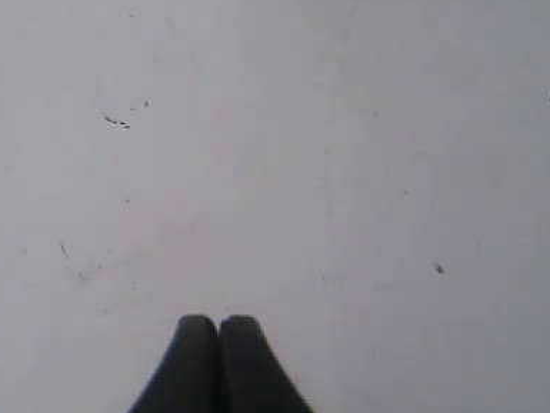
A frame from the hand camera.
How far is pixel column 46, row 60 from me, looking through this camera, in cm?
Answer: 33.7 centimetres
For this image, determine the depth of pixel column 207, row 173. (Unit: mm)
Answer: 289 millimetres
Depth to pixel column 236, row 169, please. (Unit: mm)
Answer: 290 millimetres
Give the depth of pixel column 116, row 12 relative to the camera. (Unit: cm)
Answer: 36.2 centimetres
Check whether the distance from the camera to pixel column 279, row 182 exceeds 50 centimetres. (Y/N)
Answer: N
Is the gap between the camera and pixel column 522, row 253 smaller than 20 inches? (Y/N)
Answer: Y
